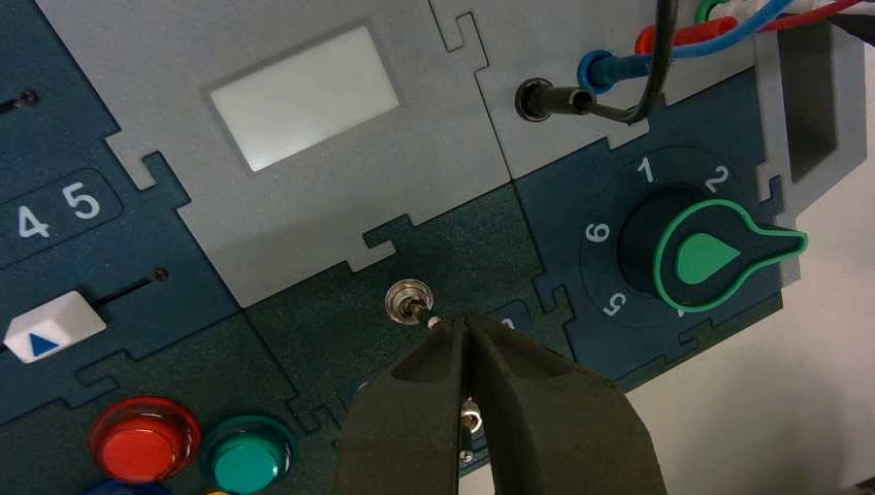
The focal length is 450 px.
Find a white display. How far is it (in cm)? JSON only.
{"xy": [303, 94], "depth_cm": 13.0}
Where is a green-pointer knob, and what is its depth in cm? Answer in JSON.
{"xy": [712, 259], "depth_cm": 15.6}
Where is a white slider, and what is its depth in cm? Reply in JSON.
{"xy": [55, 325], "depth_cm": 11.9}
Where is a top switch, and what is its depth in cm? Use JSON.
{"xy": [406, 302], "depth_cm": 15.6}
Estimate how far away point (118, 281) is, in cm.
13.3
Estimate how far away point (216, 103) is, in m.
0.125
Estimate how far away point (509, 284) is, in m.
0.165
